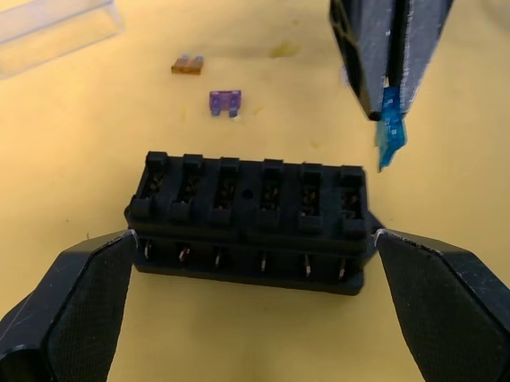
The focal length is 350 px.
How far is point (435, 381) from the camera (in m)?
0.07
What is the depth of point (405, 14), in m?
0.10
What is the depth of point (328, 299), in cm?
14.2
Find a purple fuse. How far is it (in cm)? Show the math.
Pixel: (225, 101)
Edges: (209, 104), (241, 104)
Size in pixels = 241 - 209 = 32 px
True size: about 1.8 cm
Depth = focal length * true size / size in pixels = 350 * 1.8 / 32 = 19.7 cm
